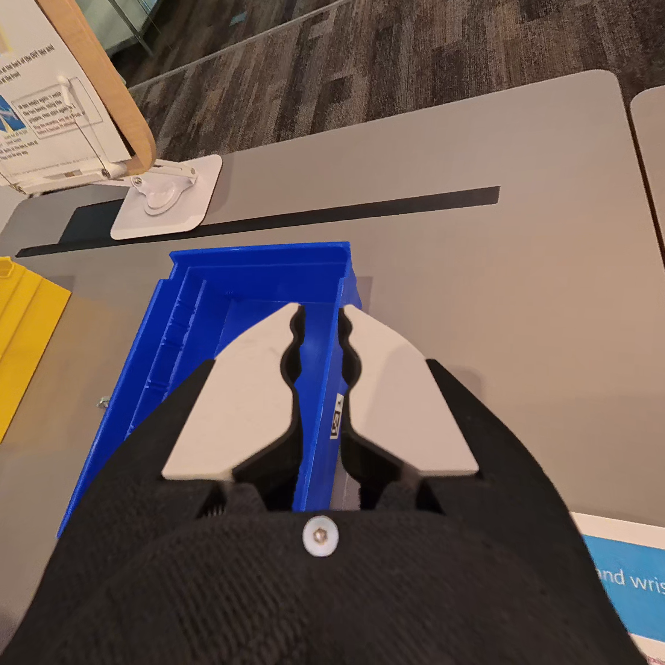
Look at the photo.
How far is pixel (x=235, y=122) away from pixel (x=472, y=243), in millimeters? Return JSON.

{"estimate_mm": 2140}

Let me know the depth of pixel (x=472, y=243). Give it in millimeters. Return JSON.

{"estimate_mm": 333}

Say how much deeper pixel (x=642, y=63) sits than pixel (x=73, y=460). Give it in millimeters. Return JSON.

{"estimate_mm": 702}

